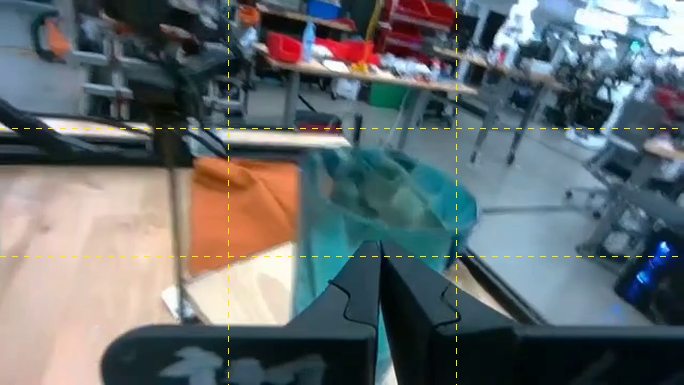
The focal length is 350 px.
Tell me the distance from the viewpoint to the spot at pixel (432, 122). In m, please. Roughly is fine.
Around 4.8 m.
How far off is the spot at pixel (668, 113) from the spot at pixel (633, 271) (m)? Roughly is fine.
roughly 1.7 m
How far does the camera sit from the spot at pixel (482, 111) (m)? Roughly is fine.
3.8 m from the camera.
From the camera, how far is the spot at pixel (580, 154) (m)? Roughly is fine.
Maybe 4.8 m.
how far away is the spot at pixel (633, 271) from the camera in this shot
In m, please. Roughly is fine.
Looks like 2.0 m.
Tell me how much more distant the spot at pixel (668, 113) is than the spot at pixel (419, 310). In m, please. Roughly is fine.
That's about 2.7 m.
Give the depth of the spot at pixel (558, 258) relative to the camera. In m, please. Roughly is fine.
Its depth is about 2.3 m.
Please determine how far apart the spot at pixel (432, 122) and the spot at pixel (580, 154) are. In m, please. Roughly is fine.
Looks like 2.2 m.
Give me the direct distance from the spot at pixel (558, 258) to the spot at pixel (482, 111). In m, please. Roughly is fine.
Best guess: 2.0 m.
